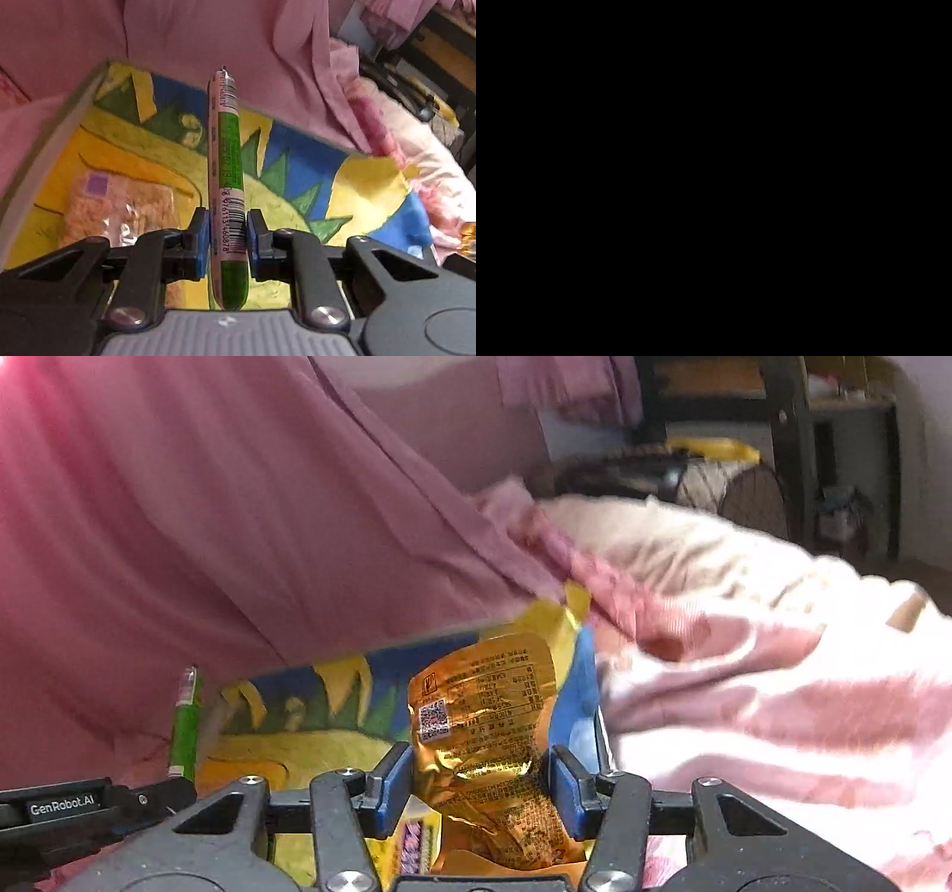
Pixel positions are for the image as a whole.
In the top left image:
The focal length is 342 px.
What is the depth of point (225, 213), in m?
0.141
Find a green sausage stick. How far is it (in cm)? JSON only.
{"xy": [226, 155], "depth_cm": 15.5}
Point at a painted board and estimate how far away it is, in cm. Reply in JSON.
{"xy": [115, 155], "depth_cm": 25.7}
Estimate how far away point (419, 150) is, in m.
0.436
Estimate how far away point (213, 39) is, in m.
0.463
